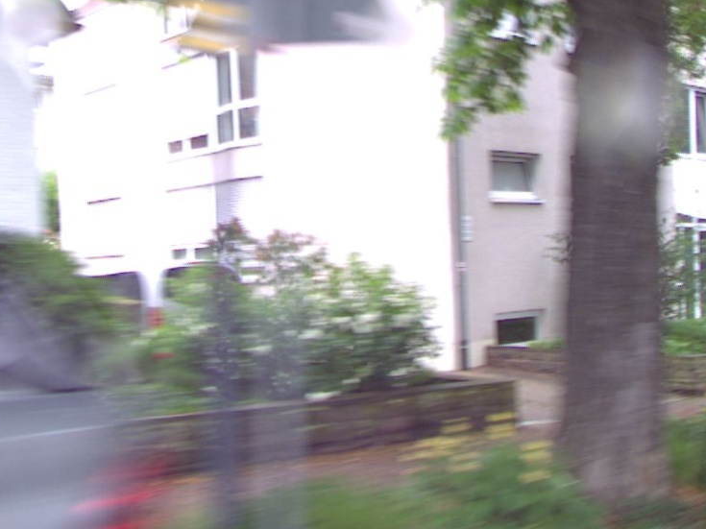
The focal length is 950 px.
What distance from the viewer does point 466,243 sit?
15.7 metres

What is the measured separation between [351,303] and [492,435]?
2.12 metres

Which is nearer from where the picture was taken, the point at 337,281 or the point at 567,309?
the point at 567,309

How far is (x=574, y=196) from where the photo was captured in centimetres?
587

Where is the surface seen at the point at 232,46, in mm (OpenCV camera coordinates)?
(-387, -668, 3030)

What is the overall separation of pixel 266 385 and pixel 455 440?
206cm

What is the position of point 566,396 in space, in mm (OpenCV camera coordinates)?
(1249, 764, 5873)

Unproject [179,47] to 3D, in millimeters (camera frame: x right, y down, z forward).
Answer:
(-566, -678, 3063)

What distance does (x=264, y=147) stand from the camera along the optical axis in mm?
18913

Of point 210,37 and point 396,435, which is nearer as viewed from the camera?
point 210,37

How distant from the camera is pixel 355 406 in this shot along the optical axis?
886 cm

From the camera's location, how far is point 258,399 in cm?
862

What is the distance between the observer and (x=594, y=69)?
5.58 m

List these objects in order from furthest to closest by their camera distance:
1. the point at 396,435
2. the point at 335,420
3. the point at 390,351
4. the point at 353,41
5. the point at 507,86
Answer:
the point at 507,86, the point at 390,351, the point at 396,435, the point at 335,420, the point at 353,41

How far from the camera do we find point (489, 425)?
33.8 ft

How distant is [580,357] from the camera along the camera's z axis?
5.78m

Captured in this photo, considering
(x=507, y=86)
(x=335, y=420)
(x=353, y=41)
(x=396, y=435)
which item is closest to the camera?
(x=353, y=41)

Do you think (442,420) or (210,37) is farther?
(442,420)

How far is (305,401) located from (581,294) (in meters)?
3.35

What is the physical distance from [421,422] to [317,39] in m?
6.99

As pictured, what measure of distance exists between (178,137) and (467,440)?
13.9 metres

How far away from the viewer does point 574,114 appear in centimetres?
589

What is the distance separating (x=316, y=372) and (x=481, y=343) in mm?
7683
